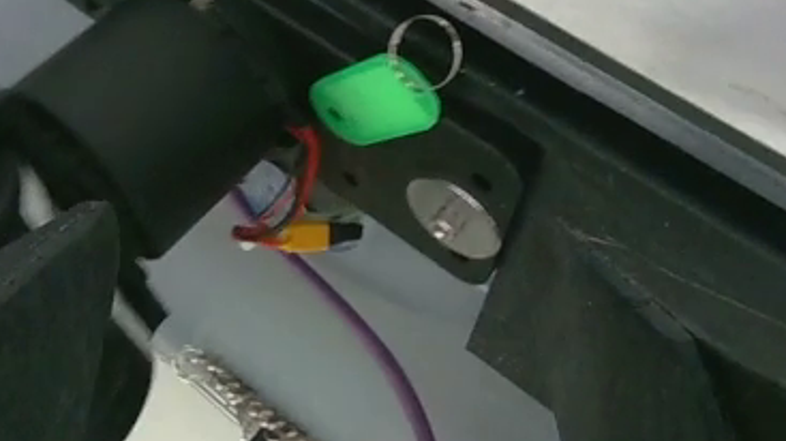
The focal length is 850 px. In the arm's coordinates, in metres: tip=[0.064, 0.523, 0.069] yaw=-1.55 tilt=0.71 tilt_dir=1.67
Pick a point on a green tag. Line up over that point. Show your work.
Green tag: at (365, 101)
Where the gripper would land: (523, 14)
Offset right in the picture ≈ -0.031 m
Offset up in the picture ≈ -0.043 m
Picture right, in the arm's axes = (cos(yaw), sin(yaw)) = (cos(-1.55), sin(-1.55)) = (0.021, -1.000)
Picture up, in the arm's axes = (-sin(yaw), cos(yaw)) = (1.000, 0.021)
Move = offset right · picture right + offset up · picture up = -0.031 · (0.021, -1.000) + (-0.043) · (1.000, 0.021) = (-0.044, 0.030) m
Target = tip + move = (0.064, 0.523) + (-0.044, 0.030) = (0.020, 0.553) m
Length of the move = √((-0.044)² + 0.030²) = 0.053 m
Already lined up (within 0.02 m)? 0.053 ≥ 0.02, so no
